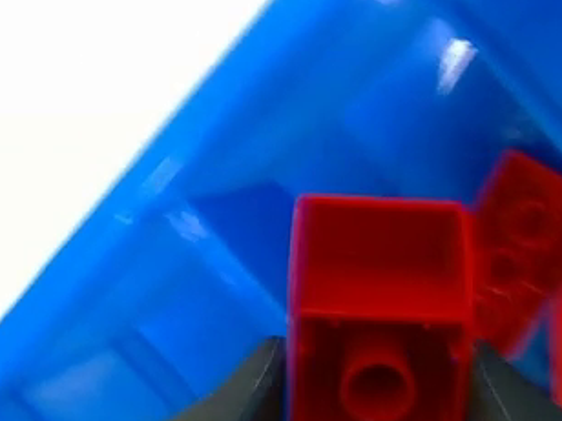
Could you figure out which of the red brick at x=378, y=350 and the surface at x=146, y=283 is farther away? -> The surface at x=146, y=283.
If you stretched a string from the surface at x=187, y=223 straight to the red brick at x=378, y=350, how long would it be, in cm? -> 9.2 centimeters.
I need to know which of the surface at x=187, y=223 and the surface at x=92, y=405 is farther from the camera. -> The surface at x=92, y=405.
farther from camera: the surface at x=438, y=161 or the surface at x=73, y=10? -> The surface at x=73, y=10.
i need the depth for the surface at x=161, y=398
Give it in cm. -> 25.9 centimeters.
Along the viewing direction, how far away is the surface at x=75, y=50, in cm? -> 27.9 centimeters.
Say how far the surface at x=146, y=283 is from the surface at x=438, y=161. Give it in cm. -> 10.1 centimeters.
